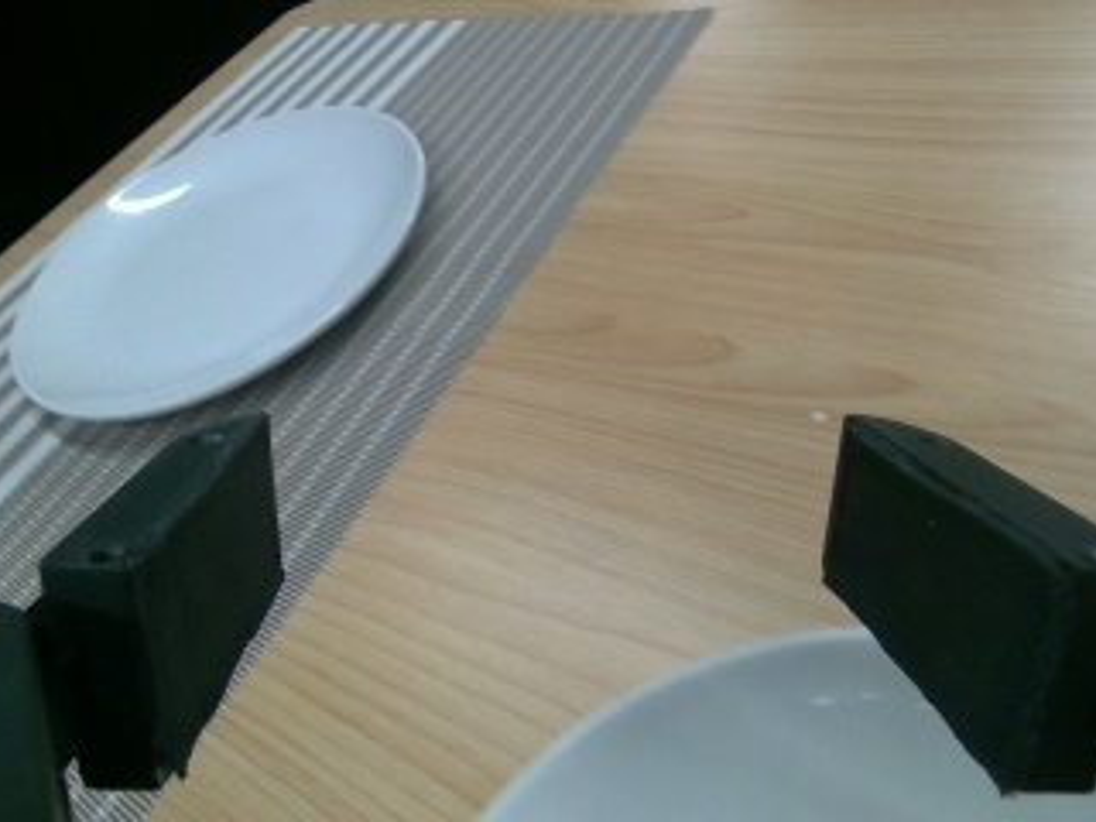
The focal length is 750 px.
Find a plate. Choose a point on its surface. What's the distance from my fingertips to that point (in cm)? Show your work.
Where the fingertips would meet: pixel (550, 453), depth ≈ 11.2 cm
Plate: pixel (234, 248), depth ≈ 35.3 cm
Forward = object depth − fingertip depth = 35.3 − 11.2 = 24.1 cm
Right of the fingertips ≈ -13.1 cm
Down from the fingertips ≈ -8.3 cm
Distance = √(forward² + right² + down²) = √(24.1² + (-13.1)² + (-8.3)²) = 28.7 cm
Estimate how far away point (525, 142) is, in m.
0.339
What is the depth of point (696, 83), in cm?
32.8
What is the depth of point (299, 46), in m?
0.496
